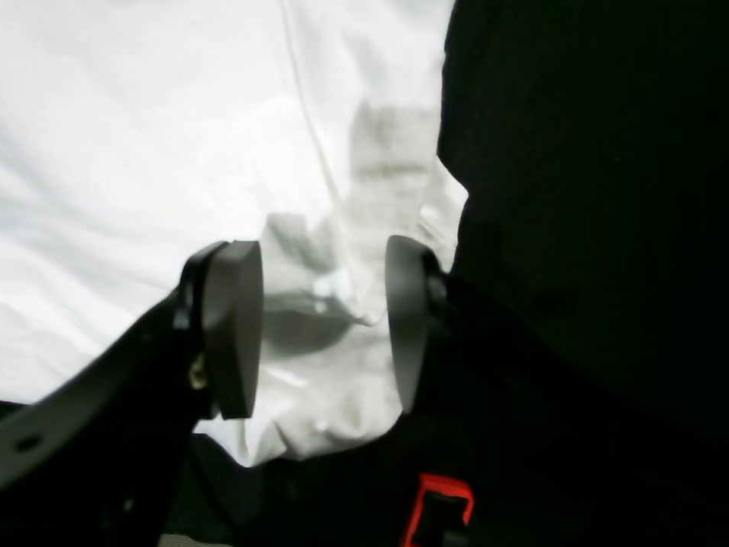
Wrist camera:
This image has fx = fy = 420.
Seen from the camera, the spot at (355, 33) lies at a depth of 16.6 cm.
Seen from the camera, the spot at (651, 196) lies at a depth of 21.5 cm.
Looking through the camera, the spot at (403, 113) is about 16.5 cm away.
